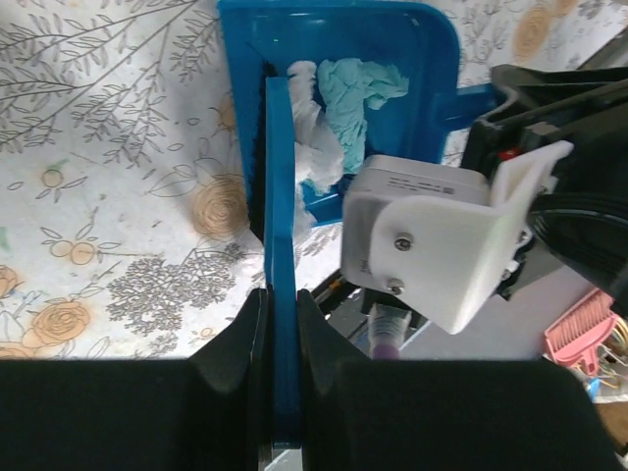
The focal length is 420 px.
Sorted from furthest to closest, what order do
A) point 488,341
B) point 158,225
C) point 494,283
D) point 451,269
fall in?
point 488,341 → point 158,225 → point 494,283 → point 451,269

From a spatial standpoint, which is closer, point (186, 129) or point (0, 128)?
point (0, 128)

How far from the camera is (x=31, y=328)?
20.8 centimetres

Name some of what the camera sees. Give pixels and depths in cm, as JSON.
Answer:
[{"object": "blue brush", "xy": [279, 177], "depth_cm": 14.7}]

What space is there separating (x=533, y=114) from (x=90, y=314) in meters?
0.230

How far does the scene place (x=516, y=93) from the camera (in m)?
0.200

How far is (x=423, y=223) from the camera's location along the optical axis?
12.2 centimetres

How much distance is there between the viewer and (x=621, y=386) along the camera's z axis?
2769 mm

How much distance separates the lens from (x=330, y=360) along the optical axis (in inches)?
3.26

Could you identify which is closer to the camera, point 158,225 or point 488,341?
point 158,225

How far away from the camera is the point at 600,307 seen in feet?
2.356

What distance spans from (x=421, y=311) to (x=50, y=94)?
6.59 inches

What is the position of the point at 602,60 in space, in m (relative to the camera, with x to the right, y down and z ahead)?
(0.259, -0.157, 0.392)

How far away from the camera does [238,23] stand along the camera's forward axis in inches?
7.20

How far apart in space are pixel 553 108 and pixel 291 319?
0.127 meters

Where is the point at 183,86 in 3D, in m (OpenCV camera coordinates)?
(-0.062, -0.070, 0.195)

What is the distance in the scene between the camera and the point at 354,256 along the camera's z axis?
0.141 m

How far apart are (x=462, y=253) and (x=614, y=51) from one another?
395mm
